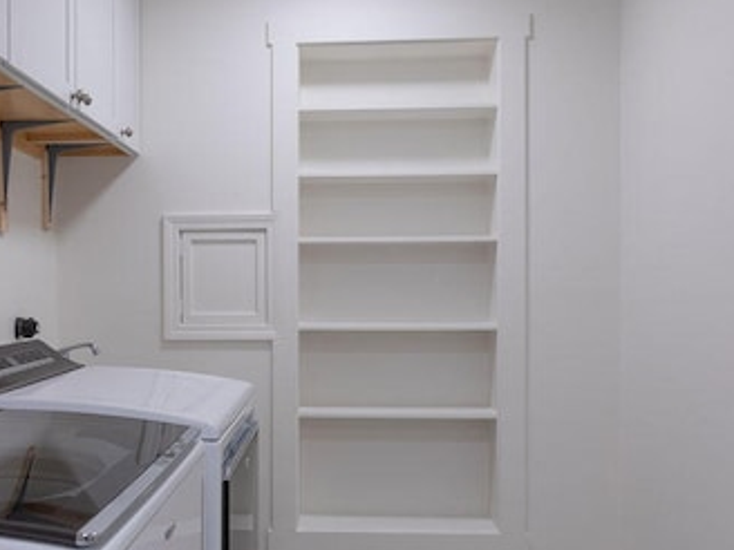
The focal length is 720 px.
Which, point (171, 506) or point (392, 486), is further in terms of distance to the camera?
point (392, 486)

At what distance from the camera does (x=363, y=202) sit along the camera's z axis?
2.95 metres

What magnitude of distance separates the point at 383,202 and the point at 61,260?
4.30 feet

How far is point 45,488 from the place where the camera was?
0.96 metres

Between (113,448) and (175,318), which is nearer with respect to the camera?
(113,448)

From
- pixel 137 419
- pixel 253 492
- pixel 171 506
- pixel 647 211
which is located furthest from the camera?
pixel 647 211

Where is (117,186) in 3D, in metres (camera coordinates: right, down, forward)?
(-0.99, -0.35, 2.74)

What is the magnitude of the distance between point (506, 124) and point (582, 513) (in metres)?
1.48

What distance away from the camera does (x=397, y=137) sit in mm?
2981

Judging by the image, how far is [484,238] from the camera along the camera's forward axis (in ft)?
9.21

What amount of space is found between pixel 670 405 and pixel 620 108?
3.65 ft

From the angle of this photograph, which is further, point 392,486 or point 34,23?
point 392,486

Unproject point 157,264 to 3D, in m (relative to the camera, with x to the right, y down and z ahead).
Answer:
(-0.83, -0.04, 2.74)

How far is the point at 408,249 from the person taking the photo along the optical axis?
294 centimetres

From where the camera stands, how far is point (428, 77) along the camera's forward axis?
297 cm

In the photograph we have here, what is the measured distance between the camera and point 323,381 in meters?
2.92

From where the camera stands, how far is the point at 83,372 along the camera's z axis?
1974mm

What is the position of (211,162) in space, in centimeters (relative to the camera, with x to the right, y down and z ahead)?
(-61, -44, 275)

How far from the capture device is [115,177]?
108 inches

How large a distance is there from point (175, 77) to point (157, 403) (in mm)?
1614

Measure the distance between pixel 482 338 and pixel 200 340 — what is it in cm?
112

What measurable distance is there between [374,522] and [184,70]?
1.92 metres

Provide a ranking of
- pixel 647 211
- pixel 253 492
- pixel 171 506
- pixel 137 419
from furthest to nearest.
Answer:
pixel 647 211, pixel 253 492, pixel 137 419, pixel 171 506
